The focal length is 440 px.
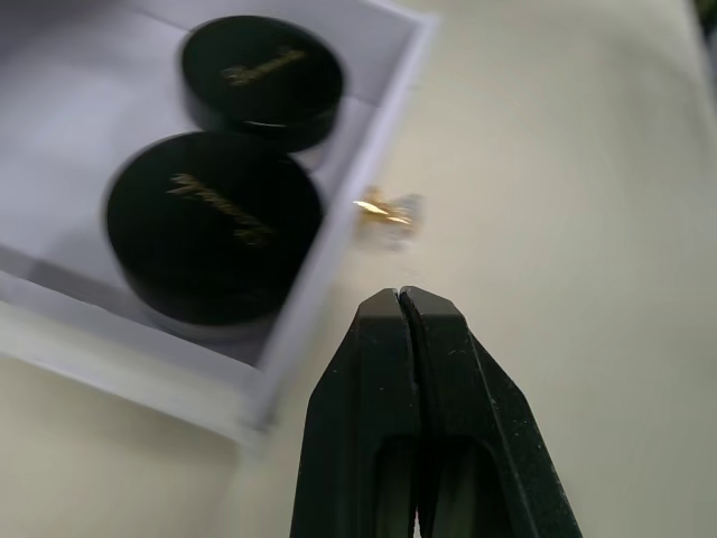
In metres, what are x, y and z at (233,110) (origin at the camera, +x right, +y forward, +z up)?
(-0.037, 0.130, 0.046)

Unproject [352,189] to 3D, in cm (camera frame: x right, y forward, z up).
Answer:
(-0.1, 11.6, 2.0)

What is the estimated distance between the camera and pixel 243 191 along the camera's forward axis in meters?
0.114

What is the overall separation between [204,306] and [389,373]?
5.3cm

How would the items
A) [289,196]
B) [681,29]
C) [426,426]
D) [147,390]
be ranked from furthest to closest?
[681,29] → [289,196] → [147,390] → [426,426]

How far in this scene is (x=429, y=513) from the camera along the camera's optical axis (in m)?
0.064

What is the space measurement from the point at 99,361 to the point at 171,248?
0.029 metres

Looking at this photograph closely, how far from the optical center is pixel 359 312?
0.080 meters

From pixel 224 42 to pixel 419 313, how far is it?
4.60 inches

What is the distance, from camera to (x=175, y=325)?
0.351 feet

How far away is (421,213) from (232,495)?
0.367ft

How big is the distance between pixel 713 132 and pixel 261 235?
259mm

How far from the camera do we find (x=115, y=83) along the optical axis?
0.160 meters

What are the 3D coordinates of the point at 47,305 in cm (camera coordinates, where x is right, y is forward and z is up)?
(-6.0, 8.4, -0.8)

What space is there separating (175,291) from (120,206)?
0.026 meters

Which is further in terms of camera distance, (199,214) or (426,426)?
(199,214)

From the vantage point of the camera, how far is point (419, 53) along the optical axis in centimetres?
15.3

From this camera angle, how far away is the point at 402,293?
93 millimetres

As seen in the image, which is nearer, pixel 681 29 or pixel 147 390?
pixel 147 390

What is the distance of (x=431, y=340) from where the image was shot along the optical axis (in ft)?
0.228

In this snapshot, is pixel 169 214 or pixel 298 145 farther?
pixel 298 145

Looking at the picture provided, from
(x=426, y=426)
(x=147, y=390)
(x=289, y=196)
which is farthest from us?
(x=289, y=196)

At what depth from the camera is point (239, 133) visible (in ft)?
0.409
